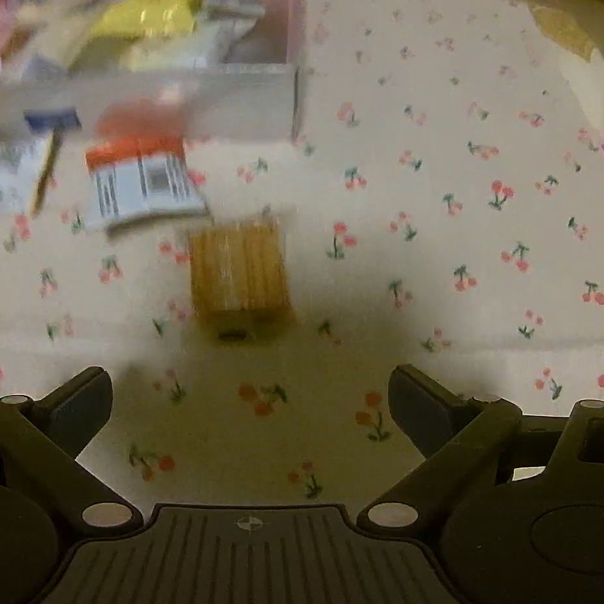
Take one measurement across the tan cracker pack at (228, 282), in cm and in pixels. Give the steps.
Real size ≈ 3.7 cm
Edge pixels: (190, 287), (287, 275)
Size in the image = sqrt((287 - 190)^2 + (287 - 275)^2) = 98 px
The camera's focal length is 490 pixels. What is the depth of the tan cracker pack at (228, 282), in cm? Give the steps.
Distance from the camera = focal length * real size / size in the image = 490 * 3.7 / 98 = 18.5 cm
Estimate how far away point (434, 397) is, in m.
0.10
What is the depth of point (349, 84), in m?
0.26
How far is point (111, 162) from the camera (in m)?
0.24
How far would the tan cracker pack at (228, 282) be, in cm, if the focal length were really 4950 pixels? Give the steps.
Distance from the camera = focal length * real size / size in the image = 4950 * 3.7 / 98 = 186.9 cm
